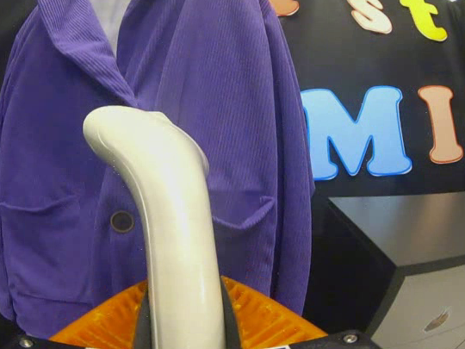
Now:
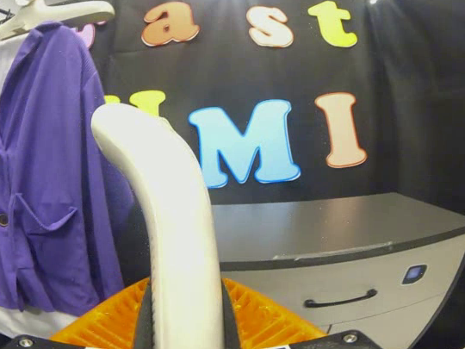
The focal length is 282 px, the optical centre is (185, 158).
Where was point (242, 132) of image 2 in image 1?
[354, 118]
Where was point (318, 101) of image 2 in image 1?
[421, 92]
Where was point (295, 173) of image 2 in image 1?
[407, 166]
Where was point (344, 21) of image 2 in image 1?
[433, 16]
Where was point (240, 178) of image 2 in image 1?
[351, 170]
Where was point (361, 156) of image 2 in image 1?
[459, 152]
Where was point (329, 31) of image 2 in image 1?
[421, 23]
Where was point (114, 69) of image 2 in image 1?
hidden
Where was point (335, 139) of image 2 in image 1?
[437, 133]
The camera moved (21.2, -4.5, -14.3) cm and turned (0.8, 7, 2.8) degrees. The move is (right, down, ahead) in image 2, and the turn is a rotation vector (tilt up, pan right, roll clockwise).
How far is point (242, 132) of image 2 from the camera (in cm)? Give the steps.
Same point in image 1: (354, 118)
Lens distortion: too large to triangulate
Estimated depth ≈ 92.8 cm
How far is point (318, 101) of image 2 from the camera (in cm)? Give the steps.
Same point in image 1: (421, 92)
Lens distortion: too large to triangulate
Estimated depth ≈ 89.6 cm
